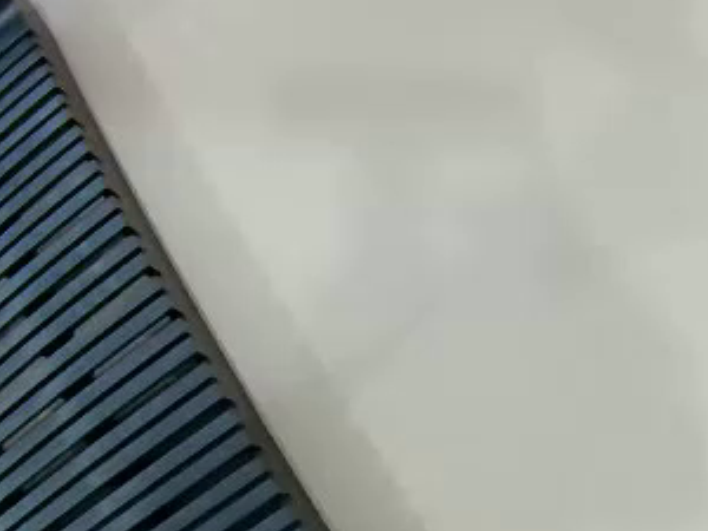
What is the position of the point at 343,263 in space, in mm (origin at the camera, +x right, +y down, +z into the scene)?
(-3, -1, 261)

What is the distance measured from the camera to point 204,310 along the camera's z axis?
10.54 inches

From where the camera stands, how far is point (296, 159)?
0.896ft

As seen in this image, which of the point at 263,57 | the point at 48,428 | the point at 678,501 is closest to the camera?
the point at 678,501

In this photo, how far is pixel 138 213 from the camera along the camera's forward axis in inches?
10.90

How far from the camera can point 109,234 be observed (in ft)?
0.85

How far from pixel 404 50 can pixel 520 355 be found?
106mm

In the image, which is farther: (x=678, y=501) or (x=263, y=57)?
(x=263, y=57)

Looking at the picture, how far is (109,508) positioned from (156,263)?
0.07 metres

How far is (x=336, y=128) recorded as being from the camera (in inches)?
10.74

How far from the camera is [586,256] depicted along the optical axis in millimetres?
244

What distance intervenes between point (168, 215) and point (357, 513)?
11.4 centimetres

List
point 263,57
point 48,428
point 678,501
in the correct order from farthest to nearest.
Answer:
1. point 263,57
2. point 48,428
3. point 678,501

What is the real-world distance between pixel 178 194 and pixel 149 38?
64mm

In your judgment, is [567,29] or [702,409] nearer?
[702,409]

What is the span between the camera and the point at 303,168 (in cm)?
27.2

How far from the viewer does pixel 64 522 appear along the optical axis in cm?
24.0

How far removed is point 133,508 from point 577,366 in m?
0.13

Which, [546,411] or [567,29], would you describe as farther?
[567,29]

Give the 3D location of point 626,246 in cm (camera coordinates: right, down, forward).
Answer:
(7.9, -0.6, 24.2)

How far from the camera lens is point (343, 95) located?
0.903ft

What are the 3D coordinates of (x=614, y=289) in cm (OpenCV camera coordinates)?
(7.5, 0.6, 23.9)

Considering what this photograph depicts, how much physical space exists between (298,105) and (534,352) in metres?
0.11
